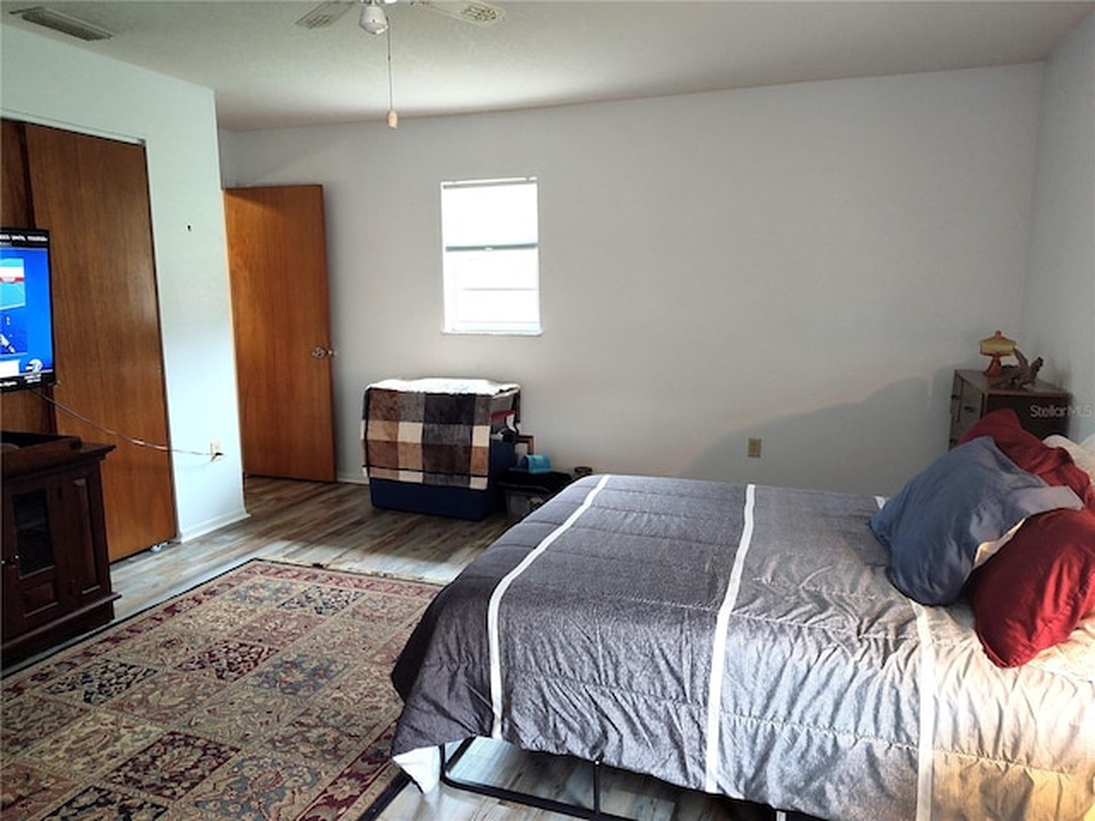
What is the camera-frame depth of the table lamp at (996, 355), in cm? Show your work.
Edges: (997, 330), (997, 376)
Real size across the line of sight: about 20.7 cm
Size in pixels = 376 - 330 = 46 px
Focal length: about 740 px
Distance from the camera = focal length * real size / size in pixels = 740 * 20.7 / 46 = 333.0 cm
